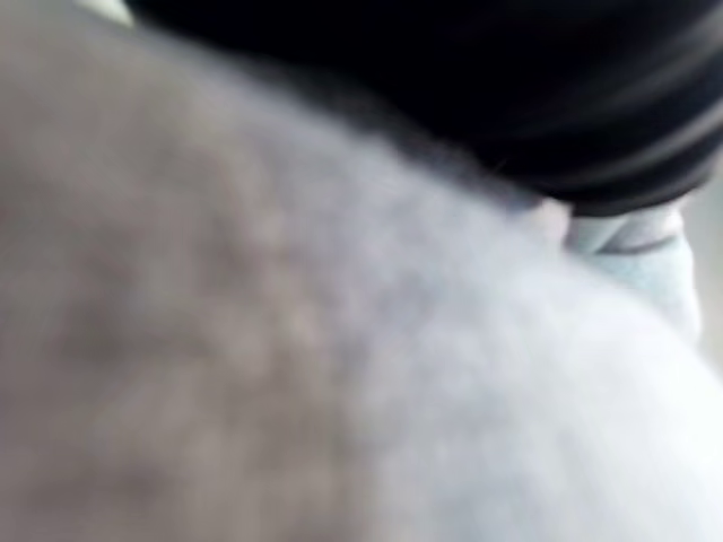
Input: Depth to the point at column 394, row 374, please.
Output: 3.3 in.
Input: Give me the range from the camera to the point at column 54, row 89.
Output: 2.7 in.
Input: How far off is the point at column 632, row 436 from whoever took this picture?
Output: 3.4 in.
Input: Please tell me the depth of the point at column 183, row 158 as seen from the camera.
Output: 3.1 in.
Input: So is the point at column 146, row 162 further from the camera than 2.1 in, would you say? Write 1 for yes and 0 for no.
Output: 1
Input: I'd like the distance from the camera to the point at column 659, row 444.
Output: 3.4 in.
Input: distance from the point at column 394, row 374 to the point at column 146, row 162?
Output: 3.0 in.
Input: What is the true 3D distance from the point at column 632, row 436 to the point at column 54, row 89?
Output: 6.1 in.
